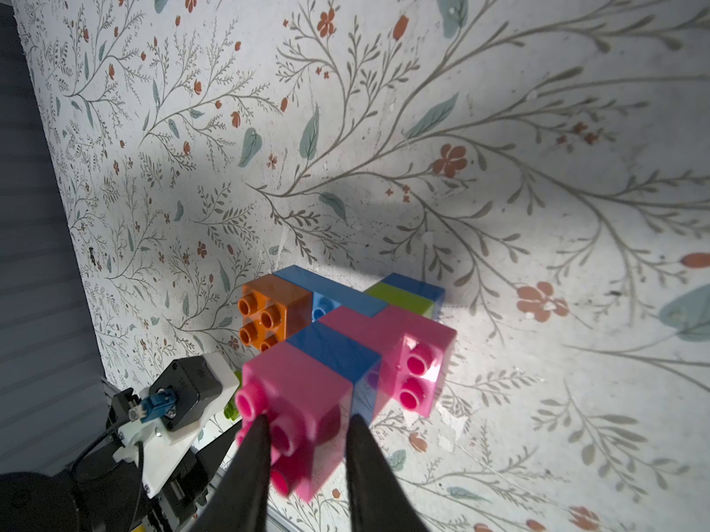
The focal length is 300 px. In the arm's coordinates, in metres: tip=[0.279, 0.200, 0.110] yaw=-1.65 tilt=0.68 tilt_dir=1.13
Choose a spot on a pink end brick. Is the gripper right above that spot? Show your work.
Pink end brick: pixel (291, 382)
Where the gripper would land: (315, 430)
Error right in the picture ≈ -0.007 m
Error up in the picture ≈ 0.015 m
Picture right, in the arm's axes = (cos(yaw), sin(yaw)) = (cos(-1.65), sin(-1.65)) = (-0.079, -0.997)
Picture up, in the arm's axes = (-sin(yaw), cos(yaw)) = (0.997, -0.079)
Move = error right × picture right + error up × picture up = -0.007 × (-0.079, -0.997) + 0.015 × (0.997, -0.079) = (0.016, 0.006) m
Target = tip + move = (0.279, 0.200) + (0.016, 0.006) = (0.295, 0.206) m
Distance to move = √(0.016² + 0.006²) = 0.017 m
Lined up (within 0.02 m)? 0.017 < 0.02, so yes
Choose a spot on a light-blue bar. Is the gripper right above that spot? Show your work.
Light-blue bar: pixel (330, 287)
Where the gripper would land: (315, 430)
Error right in the picture ≈ -0.034 m (measured parallel to the ground, though from here the point appears right of the landing spot)
Error up in the picture ≈ 0.022 m
Picture right, in the arm's axes = (cos(yaw), sin(yaw)) = (cos(-1.65), sin(-1.65)) = (-0.079, -0.997)
Picture up, in the arm's axes = (-sin(yaw), cos(yaw)) = (0.997, -0.079)
Move = error right × picture right + error up × picture up = -0.034 × (-0.079, -0.997) + 0.022 × (0.997, -0.079) = (0.025, 0.032) m
Target = tip + move = (0.279, 0.200) + (0.025, 0.032) = (0.304, 0.232) m
Distance to move = √(0.025² + 0.032²) = 0.041 m
Lined up (within 0.02 m)? 0.041 ≥ 0.02, so no
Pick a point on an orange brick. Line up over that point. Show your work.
Orange brick: pixel (275, 306)
Where the gripper would land: (315, 430)
Error right in the picture ≈ -0.048 m
Error up in the picture ≈ 0.018 m
Picture right, in the arm's axes = (cos(yaw), sin(yaw)) = (cos(-1.65), sin(-1.65)) = (-0.079, -0.997)
Picture up, in the arm's axes = (-sin(yaw), cos(yaw)) = (0.997, -0.079)
Move = error right × picture right + error up × picture up = -0.048 × (-0.079, -0.997) + 0.018 × (0.997, -0.079) = (0.022, 0.046) m
Target = tip + move = (0.279, 0.200) + (0.022, 0.046) = (0.301, 0.246) m
Distance to move = √(0.022² + 0.046²) = 0.051 m
Lined up before the move (within 0.02 m)? 0.051 ≥ 0.02, so no
